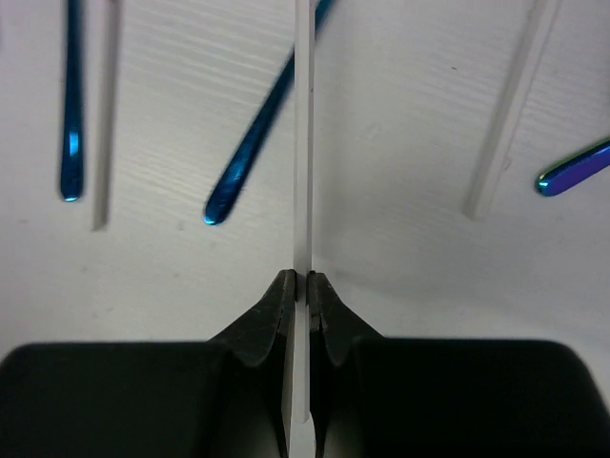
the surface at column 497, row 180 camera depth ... 5.7 inches.
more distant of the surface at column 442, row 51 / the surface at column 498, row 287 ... The surface at column 498, row 287.
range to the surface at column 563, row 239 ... 6.0 inches.
